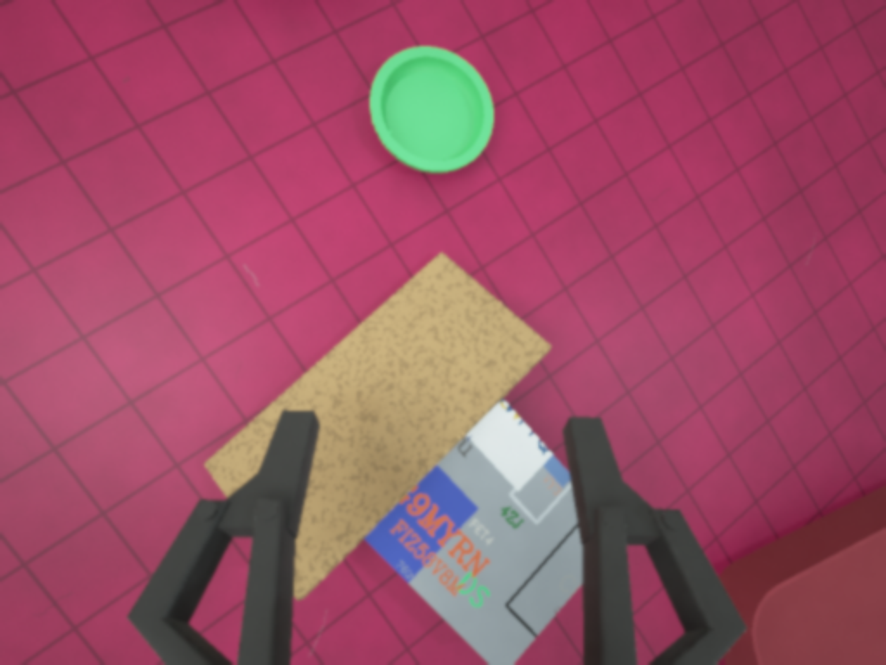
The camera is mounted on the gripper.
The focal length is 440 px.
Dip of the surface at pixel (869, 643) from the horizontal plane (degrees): 0
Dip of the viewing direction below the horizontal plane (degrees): 77
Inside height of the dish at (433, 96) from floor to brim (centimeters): 0.8
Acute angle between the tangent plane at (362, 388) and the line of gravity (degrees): 63
